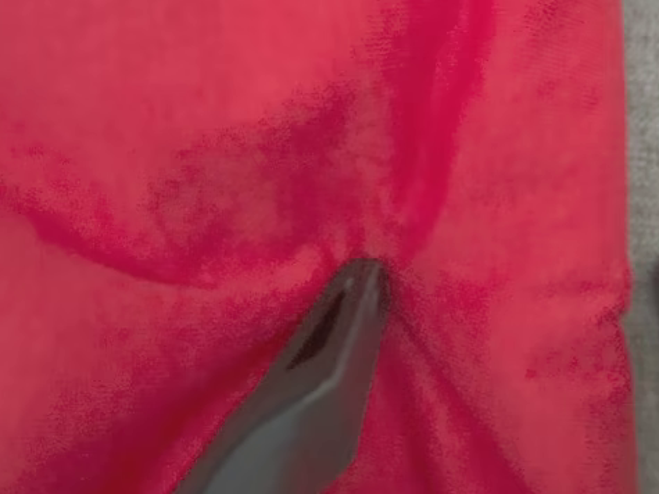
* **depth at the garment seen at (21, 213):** 11.4 centimeters
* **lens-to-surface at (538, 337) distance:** 8.9 centimeters
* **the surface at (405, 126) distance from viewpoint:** 10.0 centimeters
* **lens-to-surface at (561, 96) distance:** 9.0 centimeters
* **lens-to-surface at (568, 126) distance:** 9.0 centimeters
